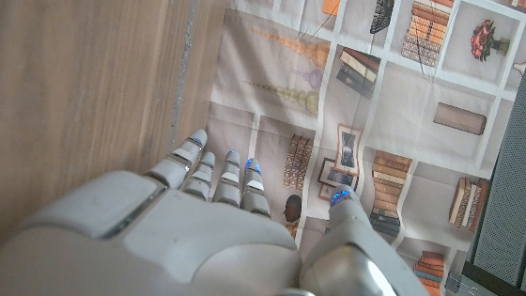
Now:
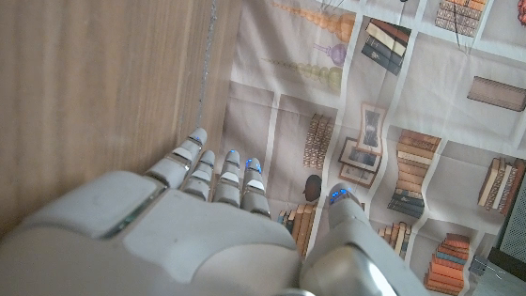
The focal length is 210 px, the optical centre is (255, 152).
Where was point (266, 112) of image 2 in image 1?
[246, 132]
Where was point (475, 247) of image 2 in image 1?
[449, 264]
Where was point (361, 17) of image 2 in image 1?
[335, 45]
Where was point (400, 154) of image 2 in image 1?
[376, 174]
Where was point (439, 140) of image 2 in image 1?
[410, 161]
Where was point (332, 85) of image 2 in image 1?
[310, 108]
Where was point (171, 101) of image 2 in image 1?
[135, 130]
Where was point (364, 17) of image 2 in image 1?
[338, 46]
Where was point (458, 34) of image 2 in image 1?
[422, 64]
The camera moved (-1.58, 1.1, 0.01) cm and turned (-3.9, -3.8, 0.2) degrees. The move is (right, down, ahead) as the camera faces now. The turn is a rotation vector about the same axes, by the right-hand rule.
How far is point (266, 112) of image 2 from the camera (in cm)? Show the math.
Same point in image 1: (246, 132)
Lens distortion: small
Corrected for the turn = (246, 132) rotated by (3.9, 3.8, -0.2) degrees = (260, 117)
Parallax in x = 260 − 266 = -6 px, too small to triangulate
Depth by eye ≈ 53.7 cm
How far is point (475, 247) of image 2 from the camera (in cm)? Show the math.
Same point in image 1: (449, 264)
Lens distortion: small, but non-square pixels can throw off triangulation
Depth by eye ≈ 61.6 cm
